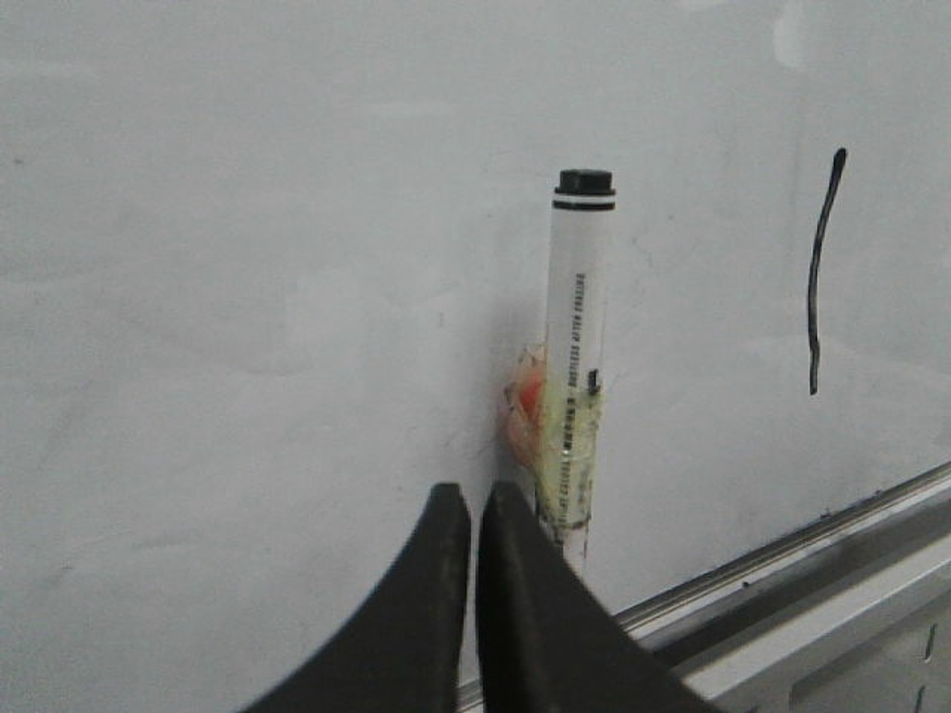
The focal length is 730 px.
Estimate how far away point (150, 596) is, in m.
0.170
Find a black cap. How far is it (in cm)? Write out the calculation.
Position in the image: (580, 181)
Edges: (560, 182), (611, 182)
Span in the image = 611 - 560 = 51 px
Physical span ≈ 1.2 cm
Distance from the camera = focal length · physical span / span in the image = 730 · 1.2 / 51 = 17.2 cm
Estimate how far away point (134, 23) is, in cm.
14.2
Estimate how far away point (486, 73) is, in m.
0.180
